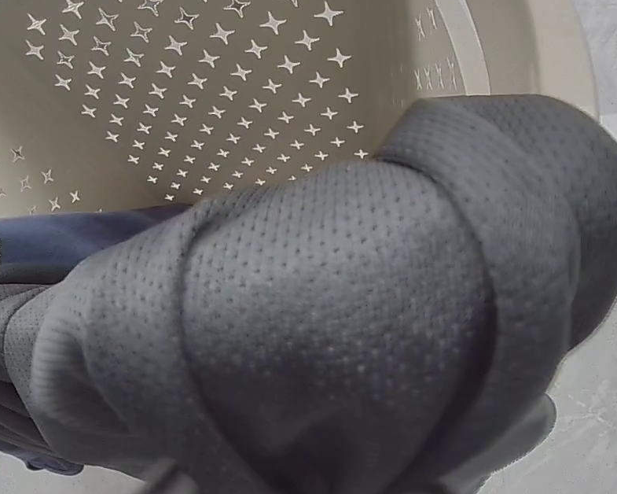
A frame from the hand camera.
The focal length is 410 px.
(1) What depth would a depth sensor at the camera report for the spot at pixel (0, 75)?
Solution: 10.7 inches, roughly.
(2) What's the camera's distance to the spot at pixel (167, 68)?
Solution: Close to 11.9 inches.
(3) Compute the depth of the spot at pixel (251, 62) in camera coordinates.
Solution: Looks like 11.7 inches.
